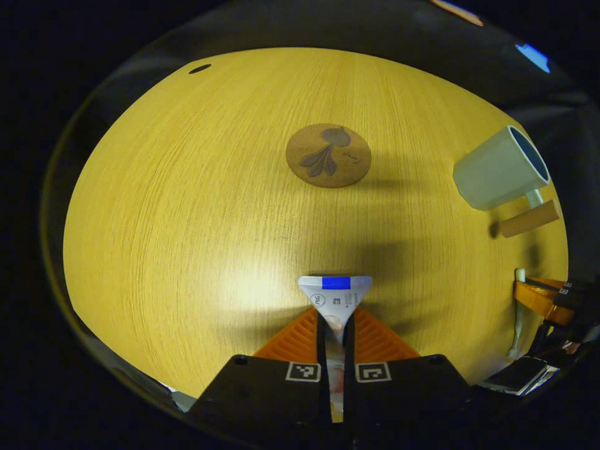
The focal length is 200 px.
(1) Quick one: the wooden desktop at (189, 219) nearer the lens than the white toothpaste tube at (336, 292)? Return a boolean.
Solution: false
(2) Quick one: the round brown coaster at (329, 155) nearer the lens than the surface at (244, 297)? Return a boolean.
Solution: false
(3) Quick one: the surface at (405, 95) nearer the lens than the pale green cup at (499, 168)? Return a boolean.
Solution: false
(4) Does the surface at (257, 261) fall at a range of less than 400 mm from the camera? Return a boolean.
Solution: true
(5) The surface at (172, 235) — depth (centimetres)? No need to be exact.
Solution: Roughly 17 cm from the viewpoint.
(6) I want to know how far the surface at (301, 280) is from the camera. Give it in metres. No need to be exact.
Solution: 0.13 m, roughly.
